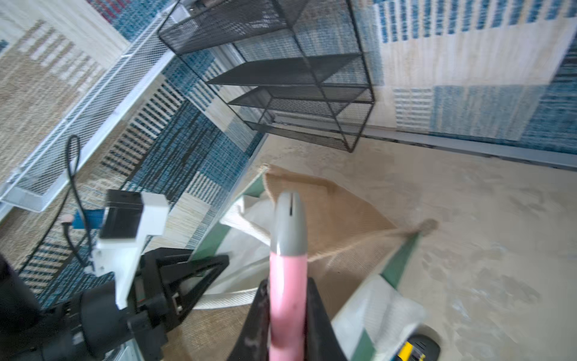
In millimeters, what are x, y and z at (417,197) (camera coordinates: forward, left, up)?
(386, -252, -34)

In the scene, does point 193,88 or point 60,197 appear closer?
point 60,197

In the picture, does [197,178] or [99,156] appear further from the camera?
[197,178]

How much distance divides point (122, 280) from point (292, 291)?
0.20 metres

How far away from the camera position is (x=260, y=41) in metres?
0.49

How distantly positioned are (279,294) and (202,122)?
62.8 cm

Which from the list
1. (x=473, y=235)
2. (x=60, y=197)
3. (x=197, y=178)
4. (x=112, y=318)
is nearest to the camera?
(x=112, y=318)

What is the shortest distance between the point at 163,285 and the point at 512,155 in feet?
1.82

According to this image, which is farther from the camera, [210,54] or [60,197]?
[210,54]

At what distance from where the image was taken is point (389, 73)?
0.38m

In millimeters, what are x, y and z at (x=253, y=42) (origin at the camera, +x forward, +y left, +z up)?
(506, 78, 317)

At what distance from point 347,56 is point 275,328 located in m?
0.40

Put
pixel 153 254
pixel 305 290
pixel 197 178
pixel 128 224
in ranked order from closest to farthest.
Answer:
1. pixel 305 290
2. pixel 128 224
3. pixel 153 254
4. pixel 197 178

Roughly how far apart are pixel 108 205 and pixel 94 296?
0.11 metres

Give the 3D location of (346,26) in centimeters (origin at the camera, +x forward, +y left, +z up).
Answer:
(35.5, -10.8, 24.9)

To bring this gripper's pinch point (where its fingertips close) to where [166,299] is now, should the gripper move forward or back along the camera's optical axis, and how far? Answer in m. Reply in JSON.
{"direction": "forward", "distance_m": 0.106}

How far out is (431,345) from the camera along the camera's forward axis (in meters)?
0.28

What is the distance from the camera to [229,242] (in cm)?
26.1

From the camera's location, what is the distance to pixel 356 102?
17.84 inches

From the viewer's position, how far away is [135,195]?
0.589 ft

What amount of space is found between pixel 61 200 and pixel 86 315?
1.309ft

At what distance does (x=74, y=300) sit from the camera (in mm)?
192

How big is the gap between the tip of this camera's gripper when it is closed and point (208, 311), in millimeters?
224

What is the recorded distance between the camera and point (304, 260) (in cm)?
7.1

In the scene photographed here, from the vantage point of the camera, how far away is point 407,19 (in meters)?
0.30

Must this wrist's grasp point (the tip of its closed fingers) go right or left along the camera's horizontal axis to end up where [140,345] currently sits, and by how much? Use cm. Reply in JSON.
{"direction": "left", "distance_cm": 13.0}

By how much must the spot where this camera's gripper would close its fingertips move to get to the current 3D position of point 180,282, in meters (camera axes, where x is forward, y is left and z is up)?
(0.135, 0.120, -0.059)
